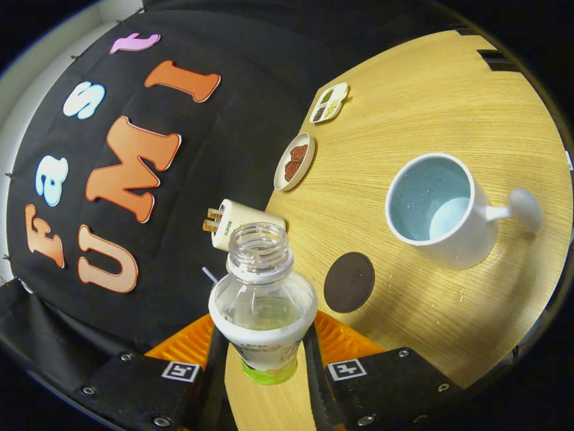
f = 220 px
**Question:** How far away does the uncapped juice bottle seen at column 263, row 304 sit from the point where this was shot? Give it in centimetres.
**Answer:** That's 9.8 cm.

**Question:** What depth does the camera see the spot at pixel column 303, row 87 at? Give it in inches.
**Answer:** The camera is 30.8 in from the spot at pixel column 303, row 87.

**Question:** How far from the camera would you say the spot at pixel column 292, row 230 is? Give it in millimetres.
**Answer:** Roughly 532 mm from the viewpoint.

